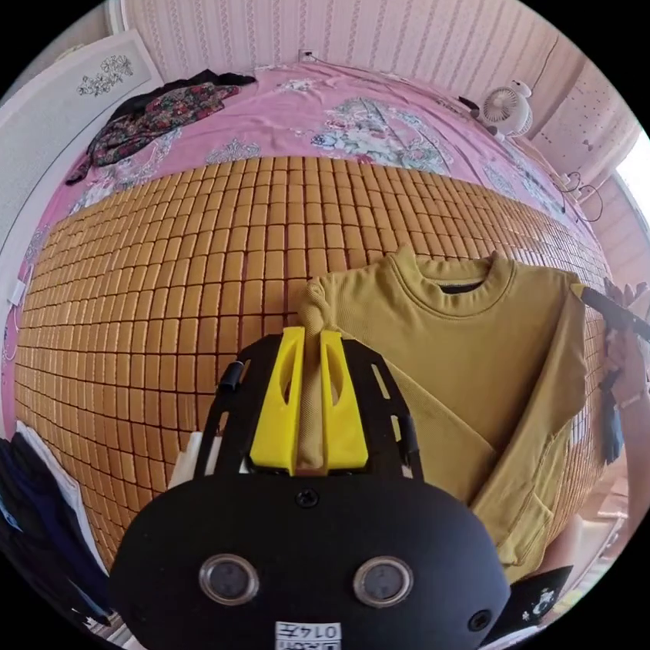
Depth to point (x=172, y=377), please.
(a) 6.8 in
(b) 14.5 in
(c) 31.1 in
(a) 6.8 in
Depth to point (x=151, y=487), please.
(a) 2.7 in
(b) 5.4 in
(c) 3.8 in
(b) 5.4 in
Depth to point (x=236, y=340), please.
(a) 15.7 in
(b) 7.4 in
(b) 7.4 in
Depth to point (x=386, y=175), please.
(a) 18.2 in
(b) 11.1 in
(b) 11.1 in
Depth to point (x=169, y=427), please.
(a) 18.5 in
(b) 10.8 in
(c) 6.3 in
(c) 6.3 in
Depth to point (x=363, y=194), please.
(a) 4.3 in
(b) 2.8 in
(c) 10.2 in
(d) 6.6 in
(c) 10.2 in
